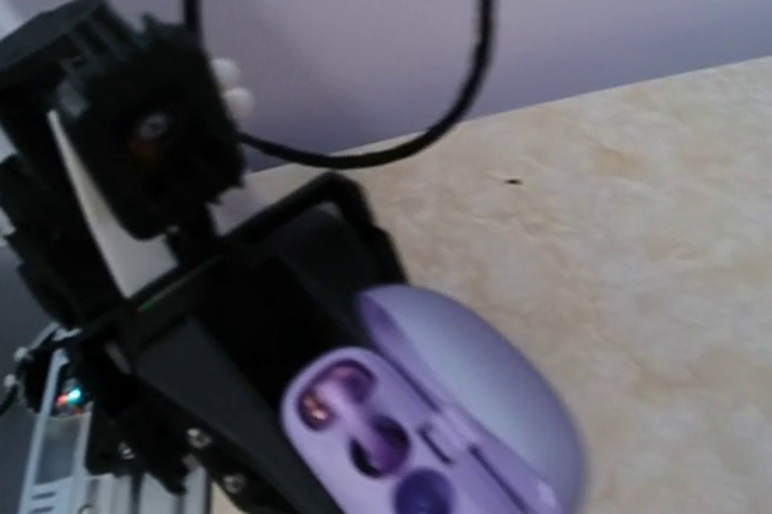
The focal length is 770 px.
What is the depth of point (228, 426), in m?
0.177
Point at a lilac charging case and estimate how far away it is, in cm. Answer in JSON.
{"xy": [478, 455], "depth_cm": 15.5}
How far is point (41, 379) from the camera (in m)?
0.534
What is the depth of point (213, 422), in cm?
17.9
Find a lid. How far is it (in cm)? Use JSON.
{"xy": [461, 364], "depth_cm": 14.2}
